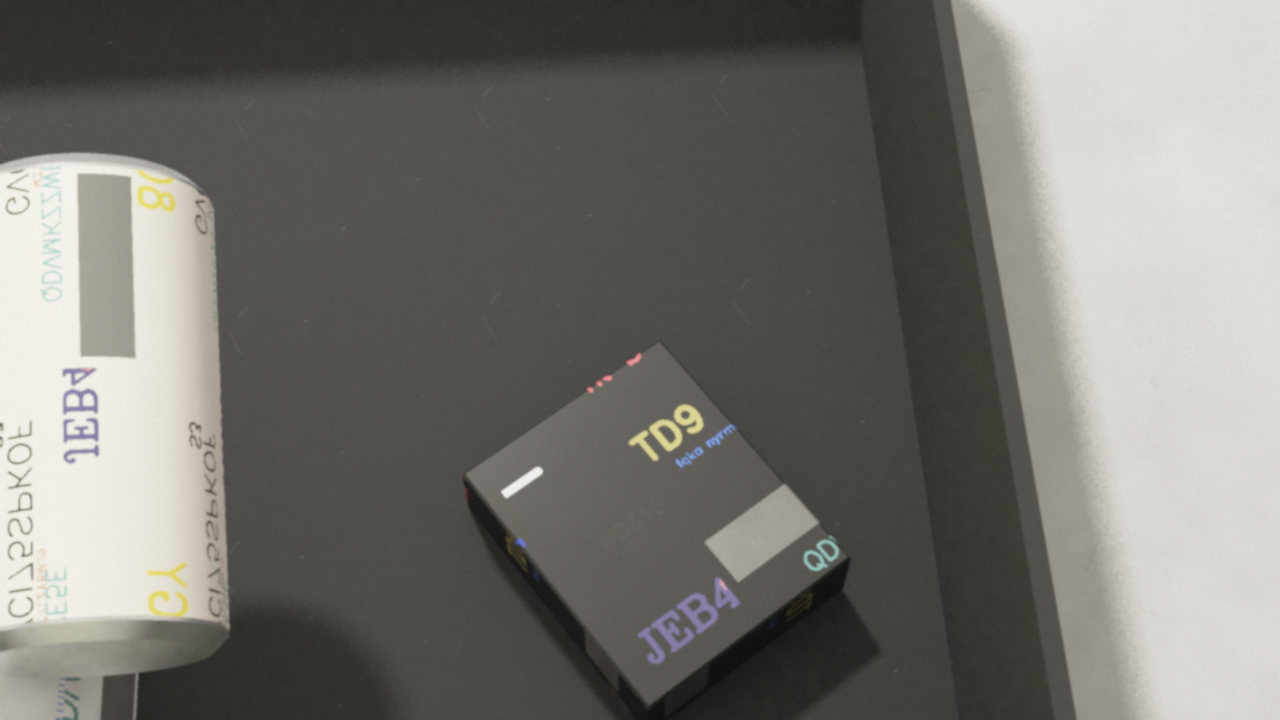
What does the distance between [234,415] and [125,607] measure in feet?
0.569

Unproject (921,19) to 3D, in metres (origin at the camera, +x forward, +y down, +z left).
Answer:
(0.564, -0.100, -0.083)

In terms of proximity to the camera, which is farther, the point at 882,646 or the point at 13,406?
the point at 882,646

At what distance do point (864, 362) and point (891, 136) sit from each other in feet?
0.244

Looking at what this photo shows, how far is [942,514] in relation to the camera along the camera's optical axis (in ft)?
1.891

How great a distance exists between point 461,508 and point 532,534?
0.041 m

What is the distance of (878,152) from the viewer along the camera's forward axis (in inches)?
25.83

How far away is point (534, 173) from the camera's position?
2.156 feet

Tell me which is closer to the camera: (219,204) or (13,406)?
(13,406)

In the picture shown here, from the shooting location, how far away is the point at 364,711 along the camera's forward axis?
570 millimetres

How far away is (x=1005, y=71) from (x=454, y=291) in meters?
0.211

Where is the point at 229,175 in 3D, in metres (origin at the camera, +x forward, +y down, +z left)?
(0.657, -0.063, 0.140)

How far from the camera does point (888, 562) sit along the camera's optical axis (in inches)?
23.31

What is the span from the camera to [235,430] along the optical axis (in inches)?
24.11

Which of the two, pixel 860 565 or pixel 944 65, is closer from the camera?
pixel 944 65

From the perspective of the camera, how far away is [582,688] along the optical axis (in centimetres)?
57.3

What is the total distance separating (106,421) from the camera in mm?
458
